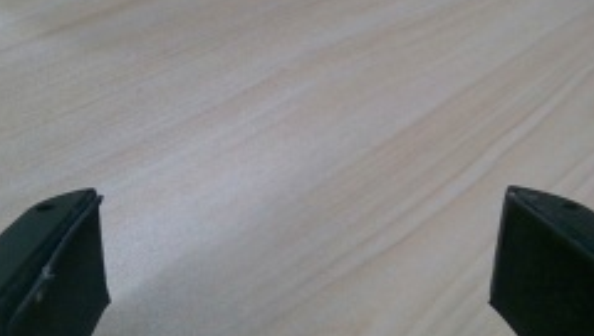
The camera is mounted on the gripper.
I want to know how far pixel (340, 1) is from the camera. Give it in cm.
Around 20.5 cm
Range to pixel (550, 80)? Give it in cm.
Around 22.1 cm
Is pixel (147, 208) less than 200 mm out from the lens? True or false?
True
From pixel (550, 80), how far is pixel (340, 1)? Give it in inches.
Around 3.5 in
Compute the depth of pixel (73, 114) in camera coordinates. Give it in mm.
Around 146 mm
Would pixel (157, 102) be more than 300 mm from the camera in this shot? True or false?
False
